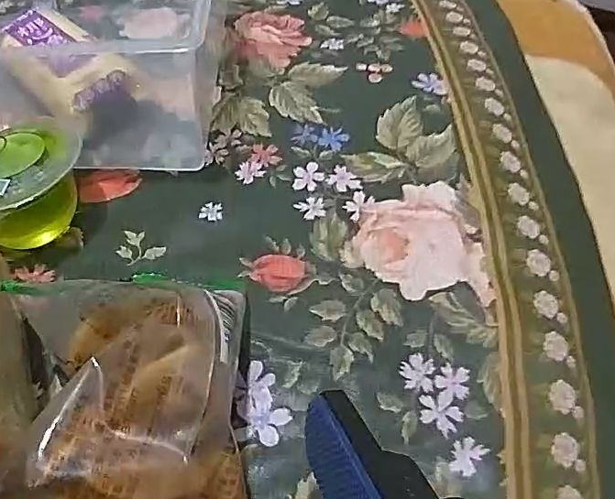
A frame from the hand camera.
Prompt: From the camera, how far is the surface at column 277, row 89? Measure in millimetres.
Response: 277

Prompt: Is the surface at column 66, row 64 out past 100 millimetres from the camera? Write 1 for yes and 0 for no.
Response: 1

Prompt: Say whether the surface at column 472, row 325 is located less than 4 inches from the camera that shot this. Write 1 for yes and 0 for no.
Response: 0

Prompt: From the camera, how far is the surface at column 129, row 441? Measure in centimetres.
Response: 12

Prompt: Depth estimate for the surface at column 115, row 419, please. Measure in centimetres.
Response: 12

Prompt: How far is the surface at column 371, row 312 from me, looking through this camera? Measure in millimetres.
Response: 195

